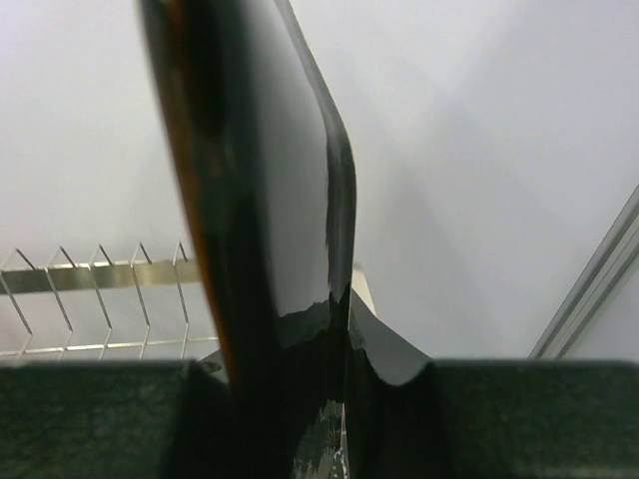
(1) Distance of the spot at pixel column 561, row 25 from the lens?
A: 20 inches
B: 11 inches
C: 4 inches
D: 6 inches
Solution: B
(2) Distance of the spot at pixel column 133, row 54 from the lens?
A: 11 inches
B: 51 inches
C: 24 inches
D: 107 inches
Solution: A
(3) Distance of the spot at pixel column 418, row 293 from the lens?
A: 9 inches
B: 19 inches
Solution: B
(4) Distance of the spot at pixel column 459, row 306 from the lens?
A: 19 inches
B: 12 inches
Solution: A
(5) Distance of the spot at pixel column 114, row 15 from the lens?
A: 3 inches
B: 11 inches
C: 21 inches
D: 5 inches
Solution: B
